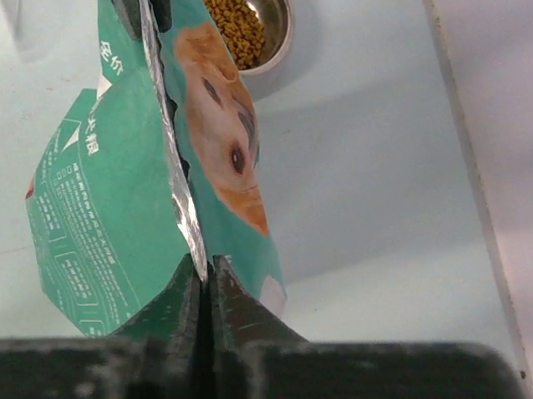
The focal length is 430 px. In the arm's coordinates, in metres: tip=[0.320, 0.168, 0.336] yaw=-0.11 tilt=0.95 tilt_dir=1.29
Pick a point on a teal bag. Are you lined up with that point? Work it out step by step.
Teal bag: at (119, 226)
Spot straight below the gripper: (136, 242)
Error right in the image ≈ -0.028 m
Error up in the image ≈ 0.013 m
Image right, in the arm's axes = (cos(yaw), sin(yaw)) = (cos(-0.11), sin(-0.11)) = (0.994, -0.110)
Image up, in the arm's axes = (-sin(yaw), cos(yaw)) = (0.110, 0.994)
Move = error right * image right + error up * image up = -0.028 * (0.994, -0.110) + 0.013 * (0.110, 0.994) = (-0.026, 0.016) m
New position = tip + move = (0.320, 0.168) + (-0.026, 0.016) = (0.294, 0.184) m
Length of the move = sqrt((-0.026)^2 + 0.016^2) = 0.031 m
Lined up (within 0.02 m)? 0.031 >= 0.02, so no
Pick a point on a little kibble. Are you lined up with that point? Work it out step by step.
Little kibble: at (239, 25)
Spot straight below the gripper: (136, 242)
Error right in the image ≈ 0.110 m
Error up in the image ≈ 0.240 m
Image right, in the arm's axes = (cos(yaw), sin(yaw)) = (cos(-0.11), sin(-0.11)) = (0.994, -0.110)
Image up, in the arm's axes = (-sin(yaw), cos(yaw)) = (0.110, 0.994)
Move = error right * image right + error up * image up = 0.110 * (0.994, -0.110) + 0.240 * (0.110, 0.994) = (0.136, 0.226) m
New position = tip + move = (0.320, 0.168) + (0.136, 0.226) = (0.456, 0.394) m
Length of the move = sqrt(0.136^2 + 0.226^2) = 0.264 m
Lined up (within 0.02 m)? 0.264 >= 0.02, so no
